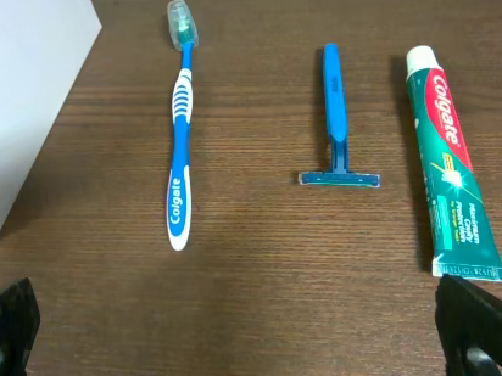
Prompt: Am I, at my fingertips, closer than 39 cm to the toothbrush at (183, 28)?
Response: yes

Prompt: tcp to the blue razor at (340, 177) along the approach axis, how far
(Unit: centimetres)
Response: 12.1 cm

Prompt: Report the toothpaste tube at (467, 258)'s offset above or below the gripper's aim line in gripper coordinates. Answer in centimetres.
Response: 5.0 cm down

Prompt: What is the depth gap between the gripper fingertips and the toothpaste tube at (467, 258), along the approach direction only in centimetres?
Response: 7.8 cm

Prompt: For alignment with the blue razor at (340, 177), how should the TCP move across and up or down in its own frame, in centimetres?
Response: 6.1 cm right, 2.9 cm down

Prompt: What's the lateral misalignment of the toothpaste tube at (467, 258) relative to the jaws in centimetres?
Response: 11.3 cm right

